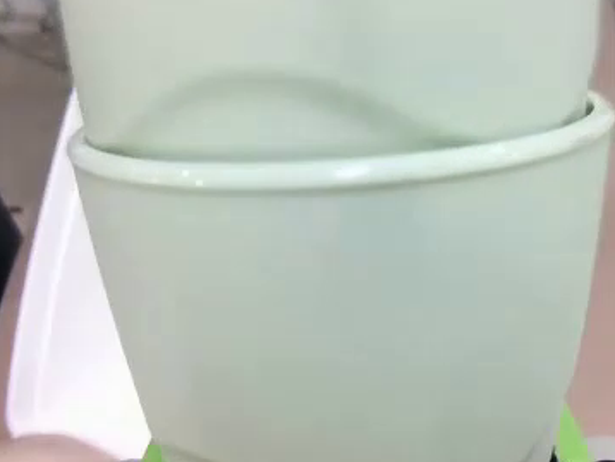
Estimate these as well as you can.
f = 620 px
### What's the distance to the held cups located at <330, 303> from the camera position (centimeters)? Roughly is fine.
6

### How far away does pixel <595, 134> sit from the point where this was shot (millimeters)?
65

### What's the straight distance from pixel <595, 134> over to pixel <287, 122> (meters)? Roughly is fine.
0.04

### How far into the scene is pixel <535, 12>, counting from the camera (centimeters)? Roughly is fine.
6

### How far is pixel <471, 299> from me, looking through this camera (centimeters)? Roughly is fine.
7

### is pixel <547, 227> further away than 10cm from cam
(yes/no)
No.

